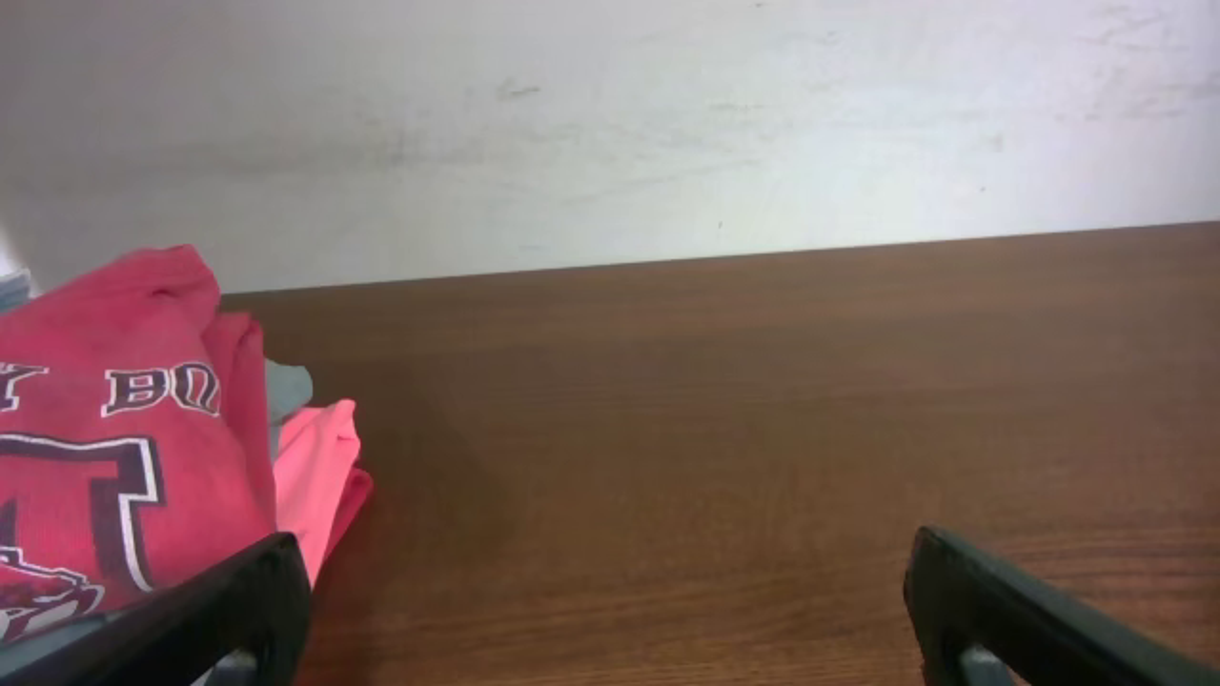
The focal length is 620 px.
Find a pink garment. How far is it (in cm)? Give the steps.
Location: (325, 488)
Edges: (317, 408), (327, 552)
Size in pixels = √((327 − 317)² + (552 − 408)²) = 144 px
Real size ≈ 7.9 cm
Distance from the camera = focal length × real size ÷ size in pixels = 620 × 7.9 ÷ 144 = 34.0 cm
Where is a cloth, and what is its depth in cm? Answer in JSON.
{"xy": [138, 486], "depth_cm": 19.8}
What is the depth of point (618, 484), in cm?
35.1
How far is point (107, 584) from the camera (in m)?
0.193
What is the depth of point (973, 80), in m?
0.563
